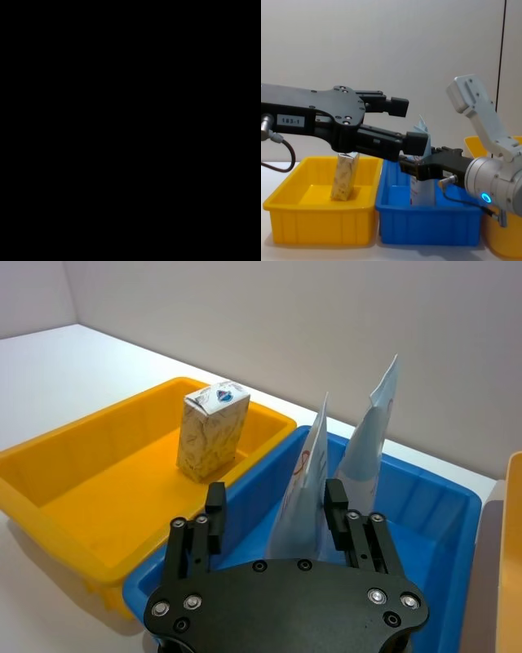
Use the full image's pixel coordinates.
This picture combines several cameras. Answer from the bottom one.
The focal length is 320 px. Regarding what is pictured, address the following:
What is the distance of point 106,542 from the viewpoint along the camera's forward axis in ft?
0.900

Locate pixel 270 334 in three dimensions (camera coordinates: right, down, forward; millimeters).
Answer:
(11, -169, 450)

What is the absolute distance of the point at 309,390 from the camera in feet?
1.524

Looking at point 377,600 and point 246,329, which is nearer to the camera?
point 377,600

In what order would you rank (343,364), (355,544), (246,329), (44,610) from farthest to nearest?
(246,329), (343,364), (44,610), (355,544)

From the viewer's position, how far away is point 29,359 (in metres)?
0.529

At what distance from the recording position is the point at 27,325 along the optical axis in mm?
642

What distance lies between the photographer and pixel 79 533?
279mm

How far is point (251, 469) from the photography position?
271mm

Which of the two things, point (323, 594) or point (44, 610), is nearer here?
point (323, 594)

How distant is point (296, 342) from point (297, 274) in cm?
8.1

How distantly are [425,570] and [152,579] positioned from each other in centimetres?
23.1

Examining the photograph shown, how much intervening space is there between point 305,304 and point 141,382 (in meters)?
0.278

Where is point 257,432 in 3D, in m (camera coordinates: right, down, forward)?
(-0.006, -0.026, 0.358)

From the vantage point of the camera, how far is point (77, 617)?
0.730 ft

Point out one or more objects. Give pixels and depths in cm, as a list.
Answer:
- pale pouch (306, 491): 15.3 cm

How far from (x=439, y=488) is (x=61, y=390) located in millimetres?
505

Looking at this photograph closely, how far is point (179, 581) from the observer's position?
4.58 inches
